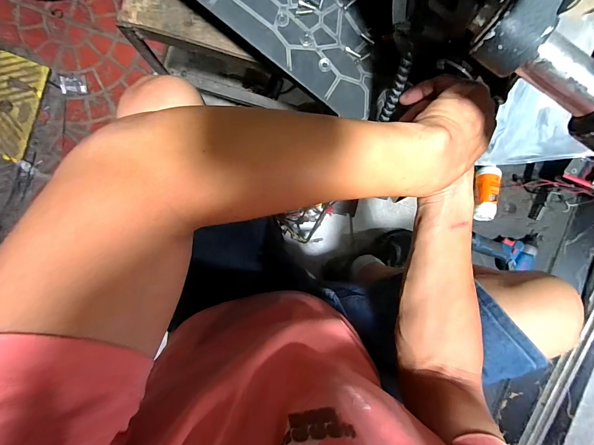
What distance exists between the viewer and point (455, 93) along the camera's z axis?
0.920 ft

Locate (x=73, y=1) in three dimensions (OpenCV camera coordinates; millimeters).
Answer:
(-546, -542, 745)

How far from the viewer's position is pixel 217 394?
21.3 cm

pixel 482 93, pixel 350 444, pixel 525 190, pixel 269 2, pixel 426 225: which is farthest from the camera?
pixel 525 190

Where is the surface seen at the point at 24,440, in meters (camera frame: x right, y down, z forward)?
(-0.111, 0.090, 0.125)

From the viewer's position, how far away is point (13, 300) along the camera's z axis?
5.63 inches

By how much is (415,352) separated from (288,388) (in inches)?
7.93

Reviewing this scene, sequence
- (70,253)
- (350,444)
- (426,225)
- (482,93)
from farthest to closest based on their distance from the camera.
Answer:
1. (426,225)
2. (482,93)
3. (350,444)
4. (70,253)

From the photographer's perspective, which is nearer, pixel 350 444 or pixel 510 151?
pixel 350 444

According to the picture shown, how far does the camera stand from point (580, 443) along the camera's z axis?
0.951 meters

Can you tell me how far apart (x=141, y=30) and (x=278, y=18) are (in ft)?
0.683

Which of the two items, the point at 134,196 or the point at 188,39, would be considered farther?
the point at 188,39

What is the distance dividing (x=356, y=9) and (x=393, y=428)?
0.435 m

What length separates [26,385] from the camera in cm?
13.2

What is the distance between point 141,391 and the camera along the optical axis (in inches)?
7.13

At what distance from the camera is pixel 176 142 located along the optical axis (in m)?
0.186

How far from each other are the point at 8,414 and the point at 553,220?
1106mm

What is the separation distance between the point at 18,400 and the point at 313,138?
0.205m

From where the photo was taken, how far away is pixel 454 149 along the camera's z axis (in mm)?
264

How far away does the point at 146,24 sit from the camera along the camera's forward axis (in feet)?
1.345

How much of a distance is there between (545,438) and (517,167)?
32.74 inches

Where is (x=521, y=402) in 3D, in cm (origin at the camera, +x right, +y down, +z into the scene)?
(66.2, 53.1, 89.6)

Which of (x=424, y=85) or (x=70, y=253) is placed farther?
(x=424, y=85)
